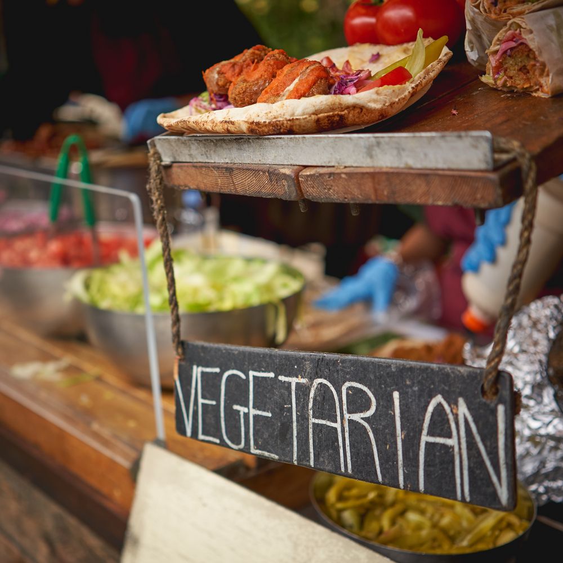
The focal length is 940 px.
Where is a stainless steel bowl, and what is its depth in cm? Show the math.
Location: (194, 328)
Edges: (93, 343), (294, 318)
Size in the image = sqrt((294 - 93)^2 + (343 - 318)^2) = 203 px
Actual size ≈ 26.3 cm
Distance = focal length * actual size / size in the image = 940 * 26.3 / 203 = 121.8 cm
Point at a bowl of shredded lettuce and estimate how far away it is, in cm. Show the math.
Location: (201, 304)
Edges: (83, 313), (300, 294)
Size in the image = sqrt((300 - 83)^2 + (313 - 294)^2) = 218 px
Actual size ≈ 29.3 cm
Distance = focal length * actual size / size in the image = 940 * 29.3 / 218 = 126.3 cm
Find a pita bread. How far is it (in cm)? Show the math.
Location: (319, 104)
Edges: (164, 126), (450, 57)
Size in the image = sqrt((450 - 164)^2 + (126 - 57)^2) = 294 px
Actual size ≈ 26.0 cm
Distance = focal length * actual size / size in the image = 940 * 26.0 / 294 = 83.1 cm
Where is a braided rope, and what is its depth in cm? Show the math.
Location: (517, 263)
Edges: (492, 398), (526, 151)
Size in the image = sqrt((526 - 492)^2 + (398 - 151)^2) = 249 px
Actual size ≈ 20.4 cm
Distance = focal length * actual size / size in the image = 940 * 20.4 / 249 = 77.0 cm
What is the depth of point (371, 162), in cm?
79.5
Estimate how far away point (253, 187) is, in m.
0.868
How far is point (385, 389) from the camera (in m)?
0.826
